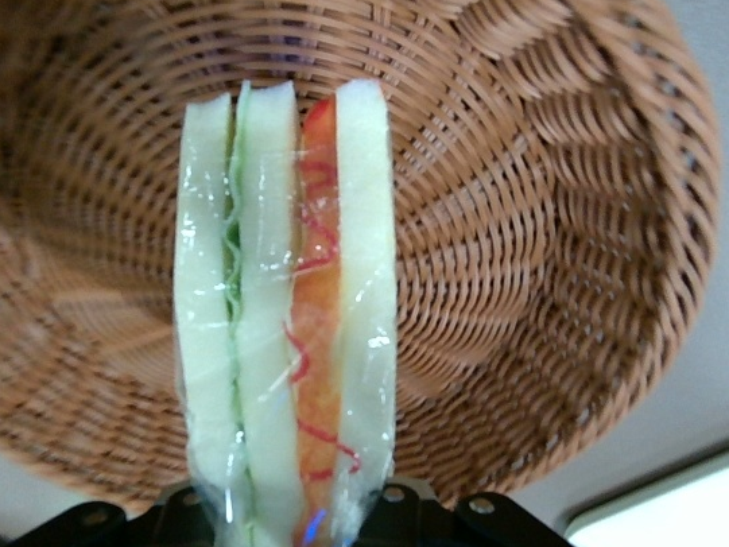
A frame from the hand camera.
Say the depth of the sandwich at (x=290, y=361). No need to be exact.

11 centimeters.

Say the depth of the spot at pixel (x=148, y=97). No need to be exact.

17 centimeters.

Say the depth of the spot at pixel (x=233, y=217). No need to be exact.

11 centimeters.

